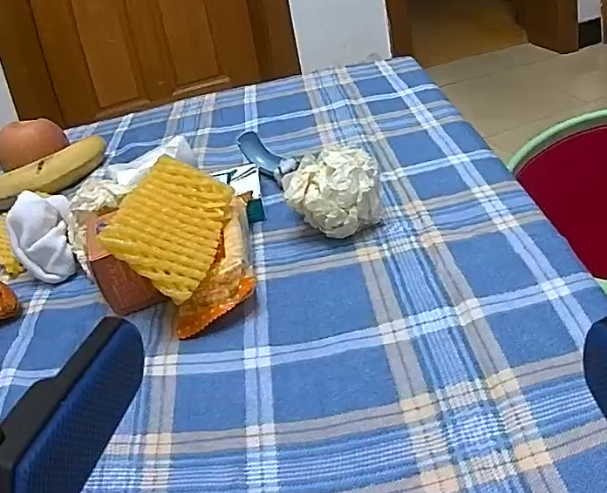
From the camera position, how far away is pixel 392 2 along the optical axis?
175.2cm

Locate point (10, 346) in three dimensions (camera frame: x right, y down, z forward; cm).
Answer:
(-18.2, 6.7, 29.4)

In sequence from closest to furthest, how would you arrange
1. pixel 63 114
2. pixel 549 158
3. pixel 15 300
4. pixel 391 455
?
pixel 391 455 → pixel 15 300 → pixel 549 158 → pixel 63 114

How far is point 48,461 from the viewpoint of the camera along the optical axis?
0.250 ft

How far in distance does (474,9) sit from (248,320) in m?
3.301

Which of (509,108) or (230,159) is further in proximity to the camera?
(509,108)

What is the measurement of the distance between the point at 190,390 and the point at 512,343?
0.152 m

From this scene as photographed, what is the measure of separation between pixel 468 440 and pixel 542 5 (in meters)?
2.480

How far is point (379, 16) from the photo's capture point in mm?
1768

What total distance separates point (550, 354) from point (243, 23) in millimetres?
1864

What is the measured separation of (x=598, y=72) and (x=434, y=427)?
2169 millimetres

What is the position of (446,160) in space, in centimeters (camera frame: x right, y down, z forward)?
(10.4, -6.1, 37.5)

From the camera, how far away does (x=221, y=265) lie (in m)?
0.282

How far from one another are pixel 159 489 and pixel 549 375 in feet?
0.564

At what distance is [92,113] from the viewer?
1.871m

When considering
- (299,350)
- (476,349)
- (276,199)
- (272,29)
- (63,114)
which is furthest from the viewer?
(63,114)

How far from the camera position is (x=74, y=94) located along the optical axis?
1812 mm

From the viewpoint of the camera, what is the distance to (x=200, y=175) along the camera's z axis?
31.0cm

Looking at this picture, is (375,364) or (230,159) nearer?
(375,364)

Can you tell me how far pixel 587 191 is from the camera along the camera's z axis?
0.451 m

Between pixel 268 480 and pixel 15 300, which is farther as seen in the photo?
pixel 15 300

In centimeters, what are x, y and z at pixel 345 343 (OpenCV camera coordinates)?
(2.0, 4.7, 25.6)

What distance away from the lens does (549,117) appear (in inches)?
64.01
